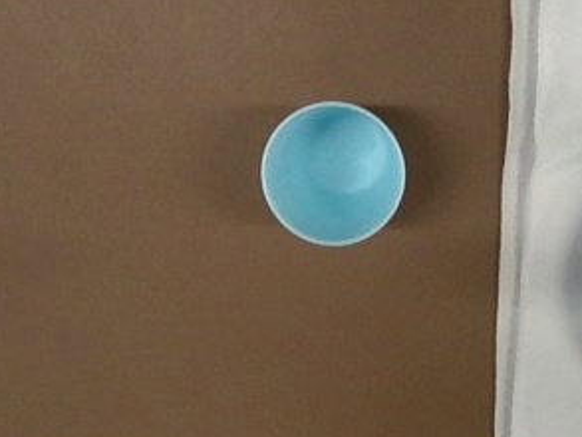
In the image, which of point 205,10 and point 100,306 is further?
point 100,306

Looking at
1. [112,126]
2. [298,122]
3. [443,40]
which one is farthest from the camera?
[112,126]

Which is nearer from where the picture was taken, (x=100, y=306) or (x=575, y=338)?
(x=575, y=338)

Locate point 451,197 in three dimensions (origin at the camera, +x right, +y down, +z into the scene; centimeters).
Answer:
(10.1, -1.3, 47.6)

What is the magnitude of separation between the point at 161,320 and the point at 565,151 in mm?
281

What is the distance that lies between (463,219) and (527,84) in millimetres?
91

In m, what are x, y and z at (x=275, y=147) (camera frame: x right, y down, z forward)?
(-0.008, -0.038, 0.422)

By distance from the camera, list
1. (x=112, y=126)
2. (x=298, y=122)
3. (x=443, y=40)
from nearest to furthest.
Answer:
(x=298, y=122), (x=443, y=40), (x=112, y=126)

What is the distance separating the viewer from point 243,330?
0.514 meters

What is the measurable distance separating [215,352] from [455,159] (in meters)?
0.203

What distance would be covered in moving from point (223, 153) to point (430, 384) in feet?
0.660

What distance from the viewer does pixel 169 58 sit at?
48.3 cm

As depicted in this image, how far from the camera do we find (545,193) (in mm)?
464

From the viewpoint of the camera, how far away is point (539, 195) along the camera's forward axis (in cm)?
46.6

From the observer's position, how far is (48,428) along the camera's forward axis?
21.61 inches

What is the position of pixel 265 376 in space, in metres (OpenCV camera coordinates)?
(-0.017, 0.105, 0.518)

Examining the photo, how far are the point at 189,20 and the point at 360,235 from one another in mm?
173

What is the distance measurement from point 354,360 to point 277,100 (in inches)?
6.94

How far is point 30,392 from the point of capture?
1.788 ft

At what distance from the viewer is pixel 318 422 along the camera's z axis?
51.9 centimetres

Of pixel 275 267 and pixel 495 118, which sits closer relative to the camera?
pixel 495 118

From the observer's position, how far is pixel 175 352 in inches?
20.62

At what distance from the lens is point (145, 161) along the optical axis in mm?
499
